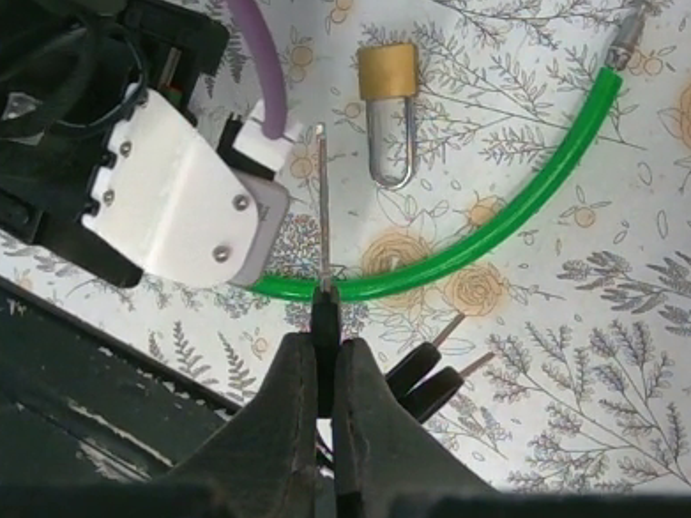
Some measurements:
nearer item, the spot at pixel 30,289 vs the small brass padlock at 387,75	small brass padlock at 387,75
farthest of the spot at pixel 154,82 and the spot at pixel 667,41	spot at pixel 667,41
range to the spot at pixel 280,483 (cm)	8.0
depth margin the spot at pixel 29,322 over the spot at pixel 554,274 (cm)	11.8
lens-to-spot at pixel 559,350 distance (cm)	37.6
